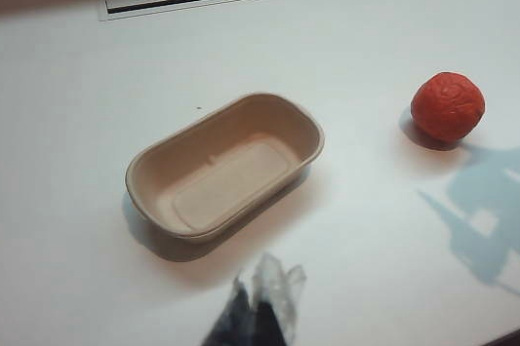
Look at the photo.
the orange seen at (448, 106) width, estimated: 7.4 cm
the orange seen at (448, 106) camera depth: 46.1 cm
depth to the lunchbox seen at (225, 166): 47.1 cm
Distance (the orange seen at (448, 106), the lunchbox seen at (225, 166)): 24.1 cm
